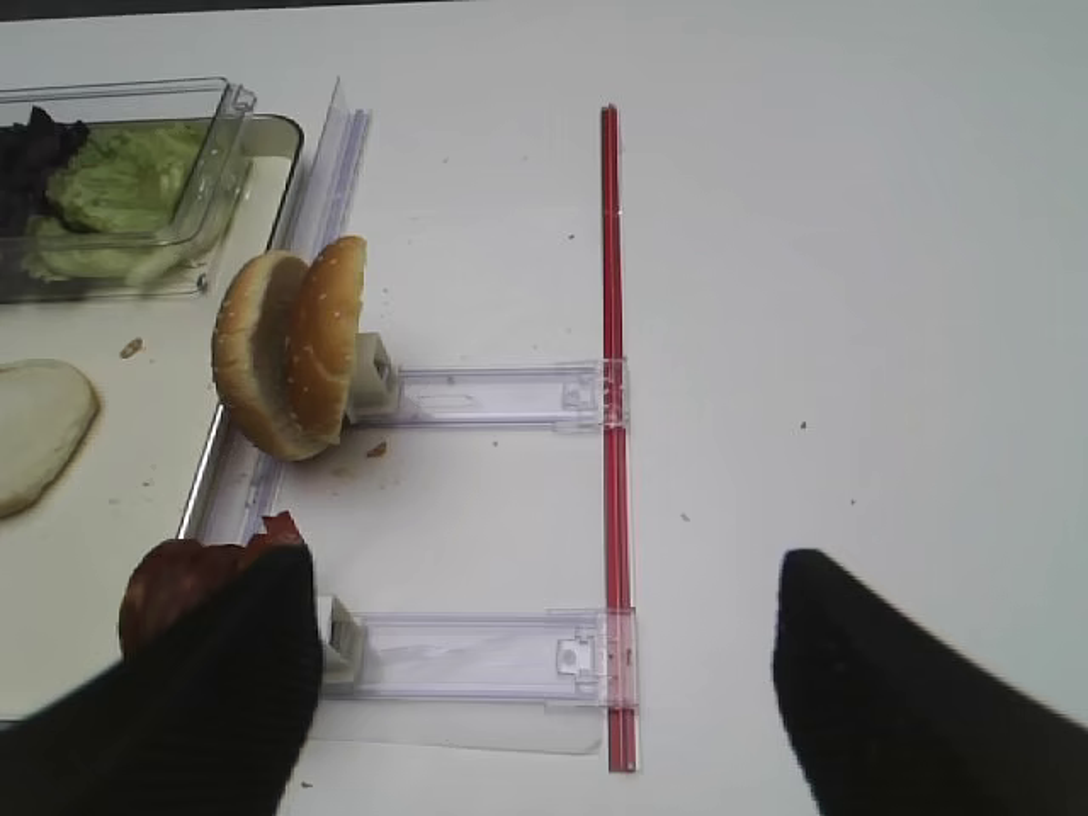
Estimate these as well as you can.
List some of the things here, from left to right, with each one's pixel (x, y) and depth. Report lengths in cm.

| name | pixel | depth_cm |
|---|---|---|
| white tray | [67, 561] | 37.1 |
| clear plastic container | [126, 187] | 48.4 |
| green lettuce | [128, 179] | 48.7 |
| green lettuce | [133, 266] | 46.0 |
| dark red round food | [175, 577] | 29.7 |
| clear plastic rail | [577, 396] | 40.7 |
| clear plastic rail | [582, 658] | 33.1 |
| red strip | [623, 752] | 31.0 |

